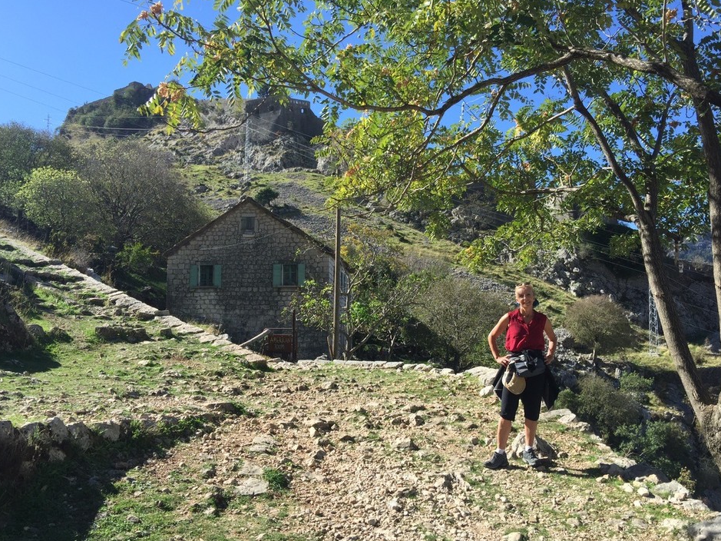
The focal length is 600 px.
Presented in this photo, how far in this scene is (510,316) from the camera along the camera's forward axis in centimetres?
602

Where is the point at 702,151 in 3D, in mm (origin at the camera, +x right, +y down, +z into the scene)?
(3370, -1167, 5906)

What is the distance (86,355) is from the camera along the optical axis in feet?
35.0

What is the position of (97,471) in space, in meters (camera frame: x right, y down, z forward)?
(-2.30, 1.75, 5.22)

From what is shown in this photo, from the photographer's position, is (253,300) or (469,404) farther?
(253,300)

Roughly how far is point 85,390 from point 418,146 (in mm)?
5287

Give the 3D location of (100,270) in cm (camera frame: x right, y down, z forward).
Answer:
(-1340, 2, 3093)

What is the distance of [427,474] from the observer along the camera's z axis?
567 cm

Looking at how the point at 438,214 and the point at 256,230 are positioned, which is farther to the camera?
the point at 256,230

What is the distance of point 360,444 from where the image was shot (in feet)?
21.7

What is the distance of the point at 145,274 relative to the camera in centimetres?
3295

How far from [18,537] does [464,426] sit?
487cm

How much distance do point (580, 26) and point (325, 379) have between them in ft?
23.6

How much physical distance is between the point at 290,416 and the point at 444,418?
1.98 metres

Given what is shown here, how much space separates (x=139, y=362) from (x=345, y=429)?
15.4ft

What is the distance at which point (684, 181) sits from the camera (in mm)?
6297

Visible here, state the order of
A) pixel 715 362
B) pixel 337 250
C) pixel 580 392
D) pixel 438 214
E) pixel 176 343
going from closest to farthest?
pixel 438 214, pixel 176 343, pixel 337 250, pixel 580 392, pixel 715 362

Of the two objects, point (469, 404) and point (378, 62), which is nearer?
point (378, 62)

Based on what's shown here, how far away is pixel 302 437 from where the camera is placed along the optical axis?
684 cm

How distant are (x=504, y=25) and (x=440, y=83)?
918mm

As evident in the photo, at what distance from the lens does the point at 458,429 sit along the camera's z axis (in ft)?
23.7

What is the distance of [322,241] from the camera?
24436 mm

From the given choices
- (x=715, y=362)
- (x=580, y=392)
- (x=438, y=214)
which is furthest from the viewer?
(x=715, y=362)
